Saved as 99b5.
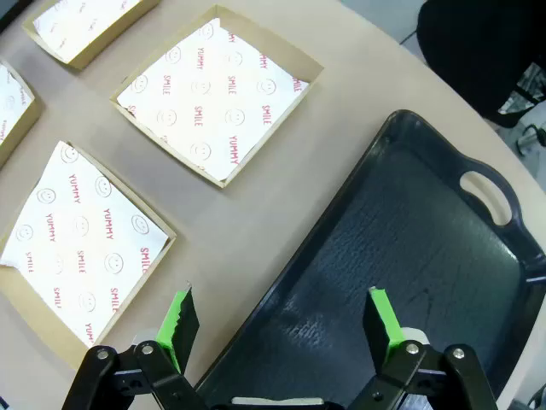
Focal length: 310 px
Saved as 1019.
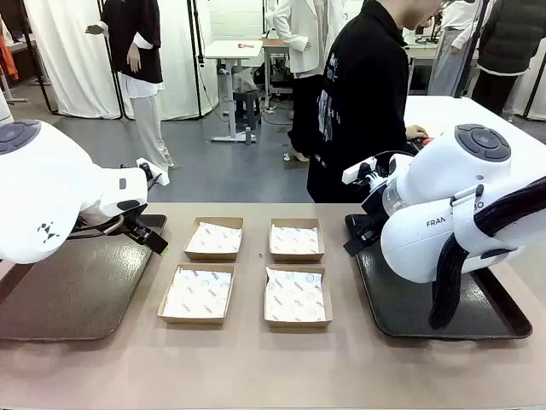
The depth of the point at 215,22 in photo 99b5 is 26.5 cm.
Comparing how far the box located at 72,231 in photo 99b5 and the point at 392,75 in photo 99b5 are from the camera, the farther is the point at 392,75 in photo 99b5.
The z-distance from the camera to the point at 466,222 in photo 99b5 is 27.9 cm.
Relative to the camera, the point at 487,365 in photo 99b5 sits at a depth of 25.7 cm.
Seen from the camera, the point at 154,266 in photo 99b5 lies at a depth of 22.6 cm.
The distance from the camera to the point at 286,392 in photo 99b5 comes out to 22.8 cm.
